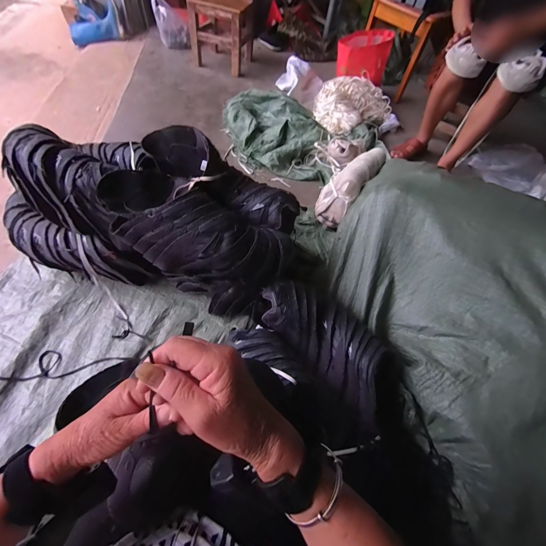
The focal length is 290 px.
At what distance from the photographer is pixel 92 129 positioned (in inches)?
58.13

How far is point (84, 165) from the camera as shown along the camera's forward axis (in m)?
0.714

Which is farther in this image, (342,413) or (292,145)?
(292,145)

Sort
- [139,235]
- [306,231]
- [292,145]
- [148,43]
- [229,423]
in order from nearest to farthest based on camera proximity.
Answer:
[229,423]
[139,235]
[306,231]
[292,145]
[148,43]

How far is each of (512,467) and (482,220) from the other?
64.5cm

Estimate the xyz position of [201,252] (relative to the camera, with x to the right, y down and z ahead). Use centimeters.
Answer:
(-17.1, -4.9, 67.8)

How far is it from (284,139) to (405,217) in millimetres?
710

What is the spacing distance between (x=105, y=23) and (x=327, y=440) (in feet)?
9.565

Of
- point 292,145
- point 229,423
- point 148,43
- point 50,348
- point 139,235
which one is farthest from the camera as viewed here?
point 148,43

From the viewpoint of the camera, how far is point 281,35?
7.118ft

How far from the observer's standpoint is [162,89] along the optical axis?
1768 mm

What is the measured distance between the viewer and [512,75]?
40.74 inches

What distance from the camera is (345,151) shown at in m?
1.396

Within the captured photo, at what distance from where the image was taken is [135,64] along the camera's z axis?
74.86 inches

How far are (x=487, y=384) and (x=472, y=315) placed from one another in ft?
0.619

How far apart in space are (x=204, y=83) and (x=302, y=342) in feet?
6.156

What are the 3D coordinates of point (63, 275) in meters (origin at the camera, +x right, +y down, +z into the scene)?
(-0.681, 0.009, 0.933)

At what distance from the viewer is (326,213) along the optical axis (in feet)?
3.684

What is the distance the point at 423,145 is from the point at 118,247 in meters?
1.624

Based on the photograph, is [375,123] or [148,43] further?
[148,43]

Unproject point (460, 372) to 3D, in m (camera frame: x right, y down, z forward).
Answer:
(0.509, 0.269, 0.775)

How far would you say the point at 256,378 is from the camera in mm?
563

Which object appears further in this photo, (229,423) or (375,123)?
(375,123)
